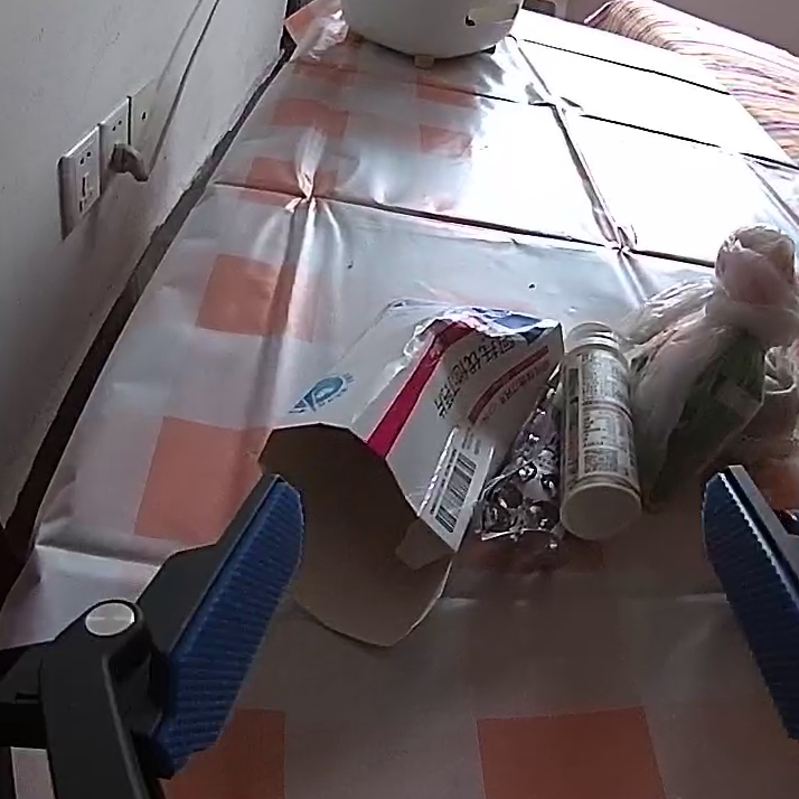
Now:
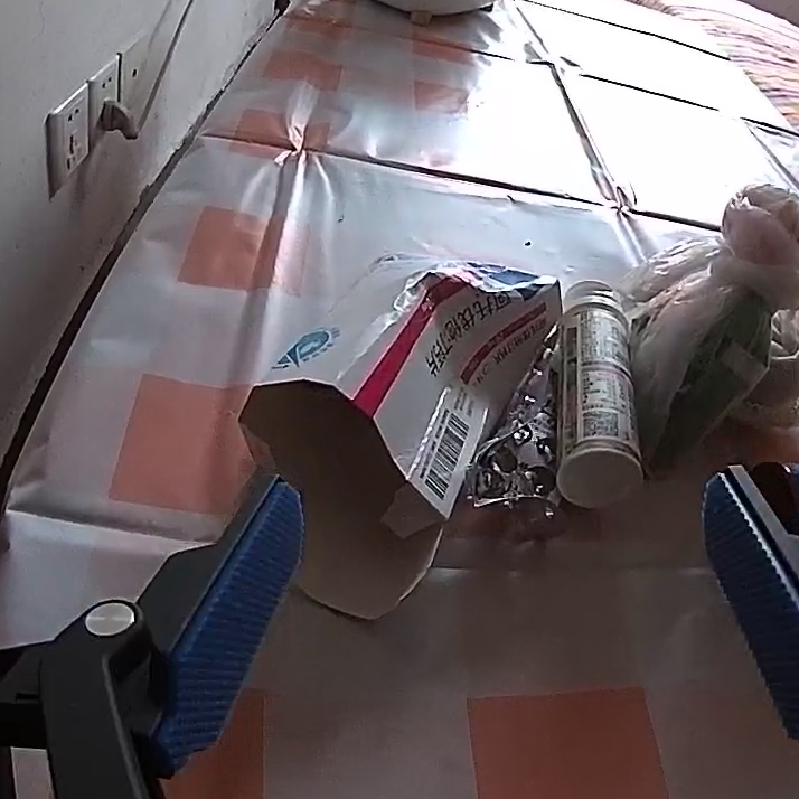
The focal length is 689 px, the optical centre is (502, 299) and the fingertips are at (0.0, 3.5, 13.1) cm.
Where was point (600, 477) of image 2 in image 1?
[601, 510]
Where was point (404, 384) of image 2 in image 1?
[414, 426]
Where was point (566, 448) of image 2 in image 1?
[569, 483]
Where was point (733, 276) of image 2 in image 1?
[727, 317]
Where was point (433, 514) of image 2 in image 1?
[443, 547]
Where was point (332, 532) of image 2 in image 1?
[346, 564]
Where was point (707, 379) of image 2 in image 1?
[703, 416]
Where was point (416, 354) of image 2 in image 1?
[425, 397]
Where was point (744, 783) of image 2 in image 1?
[743, 796]
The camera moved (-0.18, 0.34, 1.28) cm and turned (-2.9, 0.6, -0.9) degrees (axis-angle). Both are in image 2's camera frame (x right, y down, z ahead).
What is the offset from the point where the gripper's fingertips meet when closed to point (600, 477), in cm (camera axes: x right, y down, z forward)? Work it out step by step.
Same point in image 1: (601, 510)
Lens distortion: too large to triangulate
Depth ≈ 22.0 cm
Right of the camera ≈ 3.2 cm
Down from the camera ≈ 5.9 cm
From the fingertips = (right, down, depth) − fingertips = (3.2, 5.9, 22.0) − (0.0, 3.5, 13.1) = (3.2, 2.4, 8.9) cm
Is that point where the fingertips would close? no
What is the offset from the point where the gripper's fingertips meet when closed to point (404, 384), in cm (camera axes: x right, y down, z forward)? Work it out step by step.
Same point in image 1: (414, 426)
Lens distortion: small
With the camera's turn undone = (414, 426) rotated by (2.9, -0.6, 0.9) degrees = (406, 389)
Disparity in y = 389 − 384 = 5 px, too small to triangulate
Depth ≈ 19.6 cm
Right of the camera = (x − centre x) × depth ÷ focal length = (404 − 502) × 19.6 ÷ 689 = -2.8 cm
Down from the camera = (y − centre y) × depth ÷ focal length = (384 − 299) × 19.6 ÷ 689 = 2.4 cm
From the fingertips = (right, down, depth) − fingertips = (-2.8, 2.4, 19.6) − (0.0, 3.5, 13.1) = (-2.8, -1.1, 6.5) cm
Is that point where the fingertips would close? no
